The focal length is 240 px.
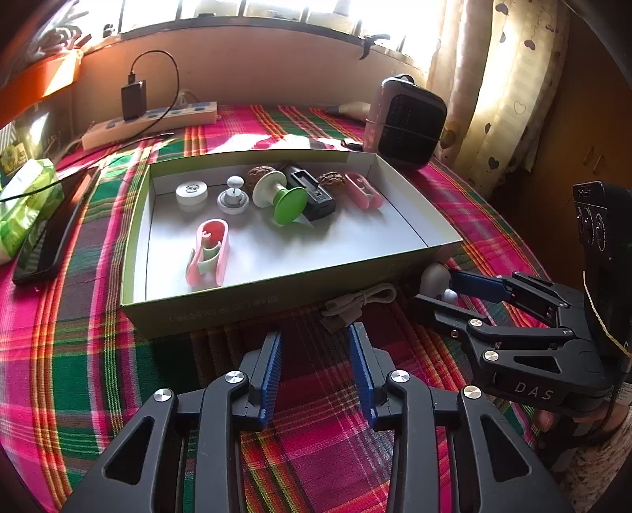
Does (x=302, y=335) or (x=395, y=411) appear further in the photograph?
(x=302, y=335)

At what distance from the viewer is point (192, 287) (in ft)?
0.453

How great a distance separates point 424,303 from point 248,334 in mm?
105

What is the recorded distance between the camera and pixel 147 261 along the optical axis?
0.140 meters

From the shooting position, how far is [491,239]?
0.907 feet

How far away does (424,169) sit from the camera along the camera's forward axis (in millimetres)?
373

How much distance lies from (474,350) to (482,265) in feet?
0.591

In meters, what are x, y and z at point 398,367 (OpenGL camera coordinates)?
(0.052, -0.062, -0.137)

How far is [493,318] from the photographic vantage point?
18.2 cm

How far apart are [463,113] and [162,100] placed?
650 millimetres

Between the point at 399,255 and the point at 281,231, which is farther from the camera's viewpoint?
the point at 281,231

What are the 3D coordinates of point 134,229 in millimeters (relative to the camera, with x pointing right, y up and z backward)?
(-112, 24, -118)

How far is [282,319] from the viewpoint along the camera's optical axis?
14.2 centimetres

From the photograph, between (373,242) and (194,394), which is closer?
(194,394)

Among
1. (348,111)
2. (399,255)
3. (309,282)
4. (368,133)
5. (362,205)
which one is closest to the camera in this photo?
(309,282)

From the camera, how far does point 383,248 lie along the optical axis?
7.91 inches

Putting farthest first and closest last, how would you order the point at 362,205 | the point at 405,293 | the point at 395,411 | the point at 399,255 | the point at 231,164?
1. the point at 362,205
2. the point at 231,164
3. the point at 405,293
4. the point at 399,255
5. the point at 395,411

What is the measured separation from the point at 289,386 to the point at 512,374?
11.0 cm

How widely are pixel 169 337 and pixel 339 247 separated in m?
0.137

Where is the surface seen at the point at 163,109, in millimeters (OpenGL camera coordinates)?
(-267, 280, -296)

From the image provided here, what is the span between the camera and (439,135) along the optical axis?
0.289 m

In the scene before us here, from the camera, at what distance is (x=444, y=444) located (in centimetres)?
10.5

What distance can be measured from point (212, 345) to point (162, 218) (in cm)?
11.7
